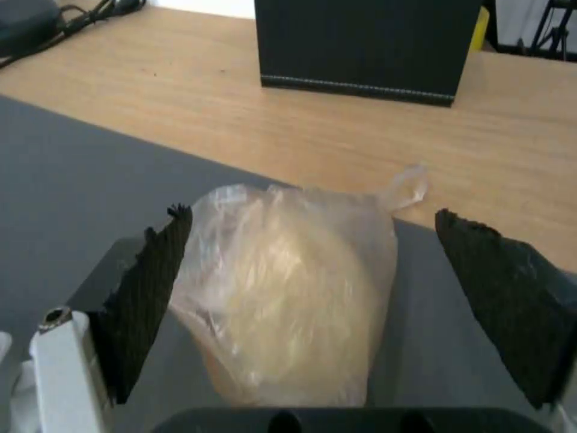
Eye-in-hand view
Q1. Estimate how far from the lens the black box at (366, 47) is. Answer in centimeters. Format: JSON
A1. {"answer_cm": 27.3}

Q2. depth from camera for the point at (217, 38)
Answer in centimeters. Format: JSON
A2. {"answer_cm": 40.9}

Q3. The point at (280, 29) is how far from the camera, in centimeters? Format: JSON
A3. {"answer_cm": 28.5}

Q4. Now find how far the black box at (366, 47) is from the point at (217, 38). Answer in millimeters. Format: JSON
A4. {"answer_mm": 231}

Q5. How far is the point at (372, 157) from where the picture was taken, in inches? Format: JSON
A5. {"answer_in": 9.5}

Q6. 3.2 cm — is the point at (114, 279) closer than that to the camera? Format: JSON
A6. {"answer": false}

